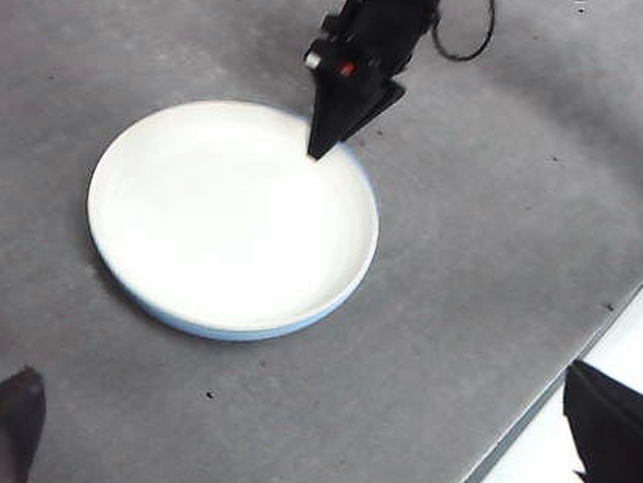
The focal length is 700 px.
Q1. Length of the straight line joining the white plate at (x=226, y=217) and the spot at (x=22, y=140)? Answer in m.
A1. The distance is about 0.201 meters.

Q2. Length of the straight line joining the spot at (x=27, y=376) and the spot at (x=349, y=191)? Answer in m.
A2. The distance is about 0.453 meters.

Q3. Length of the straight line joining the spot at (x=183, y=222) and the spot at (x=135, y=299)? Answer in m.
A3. The distance is about 0.069 meters.

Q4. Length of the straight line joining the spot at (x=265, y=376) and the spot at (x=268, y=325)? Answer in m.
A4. The distance is about 0.036 meters.

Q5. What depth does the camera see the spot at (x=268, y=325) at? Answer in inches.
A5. I'd estimate 19.2 inches.

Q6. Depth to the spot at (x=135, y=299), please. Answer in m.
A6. About 0.510 meters.

